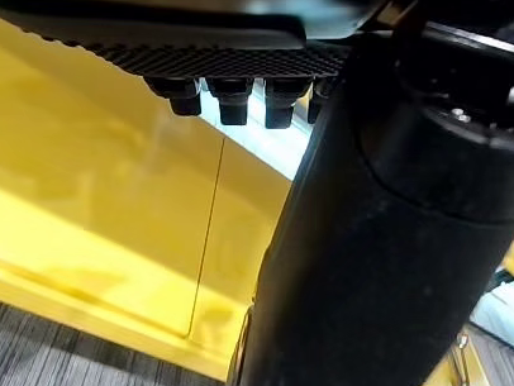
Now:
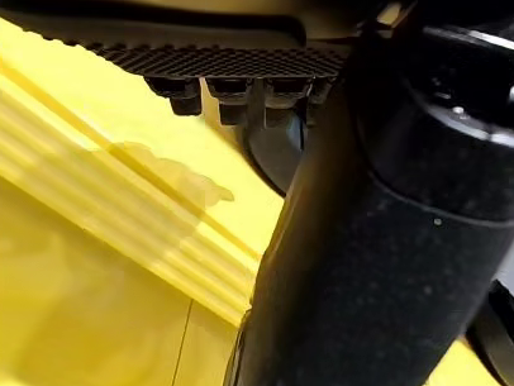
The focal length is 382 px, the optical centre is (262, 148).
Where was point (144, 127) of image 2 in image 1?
out of view
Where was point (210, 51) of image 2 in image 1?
on the gripper
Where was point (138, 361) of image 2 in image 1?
[177, 214]
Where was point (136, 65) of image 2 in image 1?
on the gripper
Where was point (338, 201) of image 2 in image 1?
on the gripper
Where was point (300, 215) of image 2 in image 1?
on the gripper
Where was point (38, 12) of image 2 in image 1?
on the gripper
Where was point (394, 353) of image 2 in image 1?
on the gripper
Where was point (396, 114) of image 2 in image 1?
on the gripper
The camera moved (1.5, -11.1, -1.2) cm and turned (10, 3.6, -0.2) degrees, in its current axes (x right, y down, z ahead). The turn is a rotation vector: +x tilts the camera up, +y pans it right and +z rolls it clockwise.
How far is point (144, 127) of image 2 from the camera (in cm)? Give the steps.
In image 1: out of view, so can't triangulate
Depth ≈ 24.2 cm
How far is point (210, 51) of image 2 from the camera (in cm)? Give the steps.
In image 1: it moves with the camera, so can't triangulate
Depth ≈ 7.6 cm
